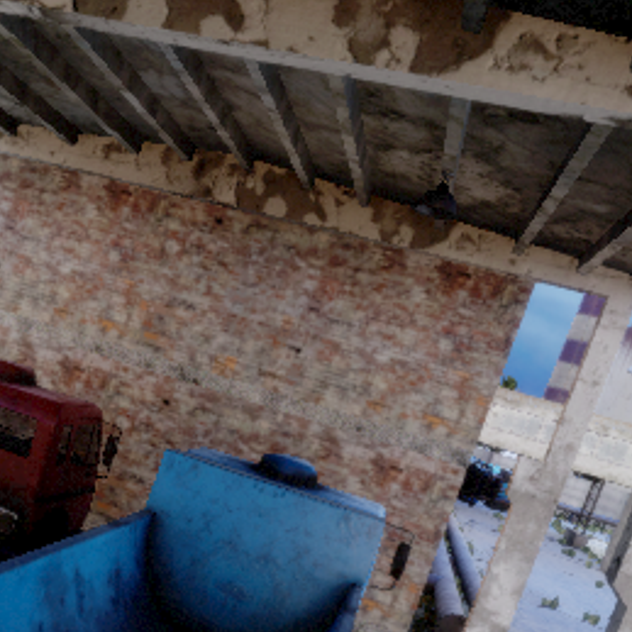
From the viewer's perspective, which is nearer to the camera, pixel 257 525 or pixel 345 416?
pixel 257 525

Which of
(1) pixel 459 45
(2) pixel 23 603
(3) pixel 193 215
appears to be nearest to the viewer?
(2) pixel 23 603

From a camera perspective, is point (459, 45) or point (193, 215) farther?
point (193, 215)

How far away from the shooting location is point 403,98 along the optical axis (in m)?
9.74

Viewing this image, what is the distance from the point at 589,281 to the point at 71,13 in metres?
9.11

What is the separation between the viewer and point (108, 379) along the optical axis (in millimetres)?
15074

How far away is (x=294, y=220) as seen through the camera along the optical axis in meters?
14.3

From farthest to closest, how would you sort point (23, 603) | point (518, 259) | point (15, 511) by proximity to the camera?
point (518, 259), point (15, 511), point (23, 603)

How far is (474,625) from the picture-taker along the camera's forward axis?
13080 millimetres

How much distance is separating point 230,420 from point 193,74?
6.45 metres

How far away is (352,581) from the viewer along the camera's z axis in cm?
895

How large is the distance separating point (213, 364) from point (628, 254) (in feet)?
22.4

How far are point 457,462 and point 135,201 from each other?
25.3ft

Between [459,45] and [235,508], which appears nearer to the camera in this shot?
[459,45]

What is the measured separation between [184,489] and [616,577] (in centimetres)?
491

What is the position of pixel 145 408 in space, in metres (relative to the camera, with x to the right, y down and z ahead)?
(-3.32, 1.79, 14.93)

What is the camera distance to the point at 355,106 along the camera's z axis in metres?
10.1

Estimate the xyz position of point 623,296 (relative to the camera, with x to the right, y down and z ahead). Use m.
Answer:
(4.57, -0.12, 13.53)

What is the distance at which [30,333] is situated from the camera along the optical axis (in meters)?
15.4

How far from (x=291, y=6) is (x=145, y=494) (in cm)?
1001

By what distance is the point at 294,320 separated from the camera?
14.8 m

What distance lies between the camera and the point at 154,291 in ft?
49.8

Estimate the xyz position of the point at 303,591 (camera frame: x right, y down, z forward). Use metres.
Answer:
(-0.12, 3.25, 8.94)
